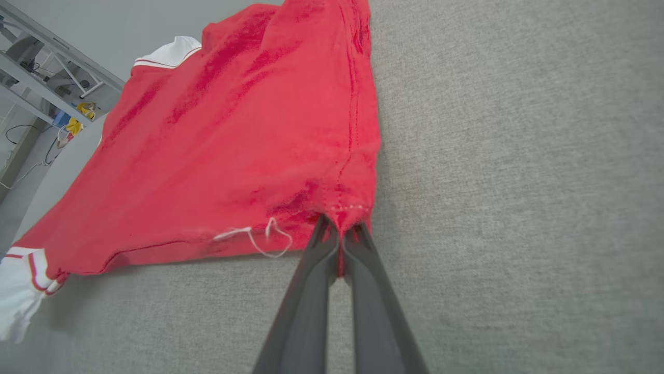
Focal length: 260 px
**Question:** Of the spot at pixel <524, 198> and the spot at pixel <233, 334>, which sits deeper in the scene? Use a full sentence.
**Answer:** Measured from the camera, the farther of the spot at pixel <524, 198> and the spot at pixel <233, 334> is the spot at pixel <233, 334>.

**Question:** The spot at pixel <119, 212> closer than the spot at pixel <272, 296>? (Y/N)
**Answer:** N

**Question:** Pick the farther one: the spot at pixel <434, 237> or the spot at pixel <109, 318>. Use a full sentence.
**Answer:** Of the spot at pixel <434, 237> and the spot at pixel <109, 318>, the one farther from the camera is the spot at pixel <109, 318>.

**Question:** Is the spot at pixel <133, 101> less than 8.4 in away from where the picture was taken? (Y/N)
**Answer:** N

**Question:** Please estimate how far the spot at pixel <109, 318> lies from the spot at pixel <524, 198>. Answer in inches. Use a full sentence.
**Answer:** distance from the spot at pixel <109, 318> to the spot at pixel <524, 198> is roughly 12.4 in

